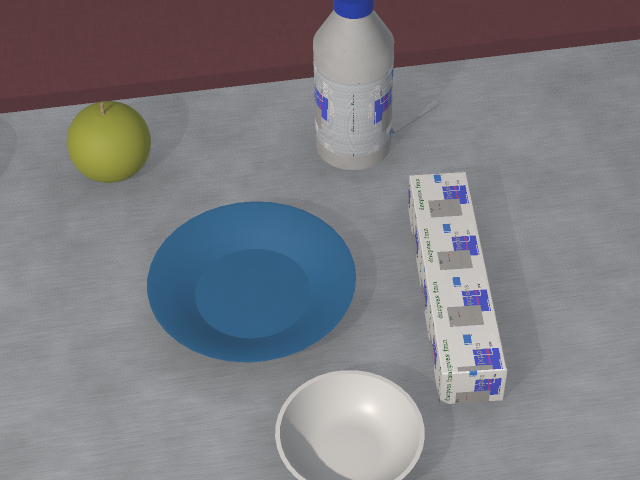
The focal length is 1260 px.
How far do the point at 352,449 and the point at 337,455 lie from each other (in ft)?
0.04

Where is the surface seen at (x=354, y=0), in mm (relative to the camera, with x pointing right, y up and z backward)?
(25, 171, -895)

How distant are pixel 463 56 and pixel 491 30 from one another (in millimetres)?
96

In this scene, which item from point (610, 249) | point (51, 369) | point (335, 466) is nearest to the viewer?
point (335, 466)

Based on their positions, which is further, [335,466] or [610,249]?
[610,249]

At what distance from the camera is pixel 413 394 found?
85.2 centimetres

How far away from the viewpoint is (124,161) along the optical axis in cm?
95.6

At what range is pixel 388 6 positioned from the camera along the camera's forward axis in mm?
2466

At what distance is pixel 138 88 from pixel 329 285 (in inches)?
58.67

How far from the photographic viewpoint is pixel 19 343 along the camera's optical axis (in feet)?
2.91

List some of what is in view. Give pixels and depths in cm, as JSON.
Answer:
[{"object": "box", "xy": [455, 290], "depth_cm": 86.5}, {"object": "bowl", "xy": [349, 428], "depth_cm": 83.0}]

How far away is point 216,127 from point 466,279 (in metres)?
0.27

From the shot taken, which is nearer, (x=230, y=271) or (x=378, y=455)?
(x=378, y=455)

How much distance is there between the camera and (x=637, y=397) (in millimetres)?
847

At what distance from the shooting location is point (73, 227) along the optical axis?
37.78 inches

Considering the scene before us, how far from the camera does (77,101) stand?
2.30m

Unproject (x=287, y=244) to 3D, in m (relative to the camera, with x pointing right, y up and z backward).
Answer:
(-0.024, -0.003, -0.934)

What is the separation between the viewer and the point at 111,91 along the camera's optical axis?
2315mm
